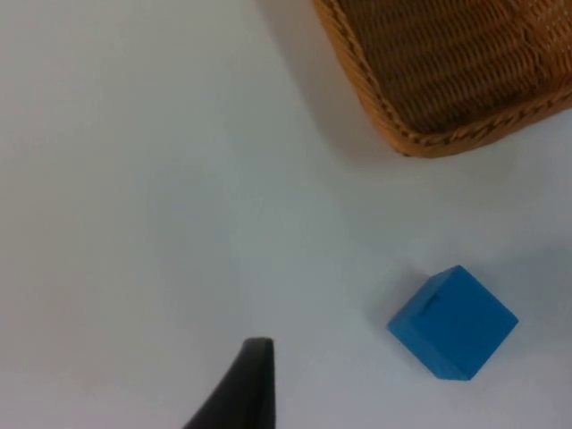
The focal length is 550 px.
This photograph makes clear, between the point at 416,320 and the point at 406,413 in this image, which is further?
the point at 406,413

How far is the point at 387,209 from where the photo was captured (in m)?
0.393

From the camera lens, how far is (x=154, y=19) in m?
0.417

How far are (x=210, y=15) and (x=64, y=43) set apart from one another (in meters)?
0.109

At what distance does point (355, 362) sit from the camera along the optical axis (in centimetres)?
36.1

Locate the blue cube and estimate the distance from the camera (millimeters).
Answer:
[453,323], 324 millimeters

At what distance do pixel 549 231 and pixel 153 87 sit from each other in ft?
1.002

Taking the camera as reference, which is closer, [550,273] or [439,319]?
[439,319]

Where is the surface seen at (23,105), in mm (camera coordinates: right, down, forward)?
(-187, -84, 388)

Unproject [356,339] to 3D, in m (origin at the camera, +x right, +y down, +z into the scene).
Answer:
(0.044, 0.076, 0.365)

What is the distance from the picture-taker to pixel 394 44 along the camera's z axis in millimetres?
419

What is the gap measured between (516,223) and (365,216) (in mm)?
110

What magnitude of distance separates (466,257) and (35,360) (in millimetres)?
292

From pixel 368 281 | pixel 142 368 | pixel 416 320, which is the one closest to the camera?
pixel 416 320

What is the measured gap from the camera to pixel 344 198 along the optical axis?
392mm

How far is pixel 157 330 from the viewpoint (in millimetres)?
354

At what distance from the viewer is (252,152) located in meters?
0.395

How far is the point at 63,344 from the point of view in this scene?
34.6 centimetres
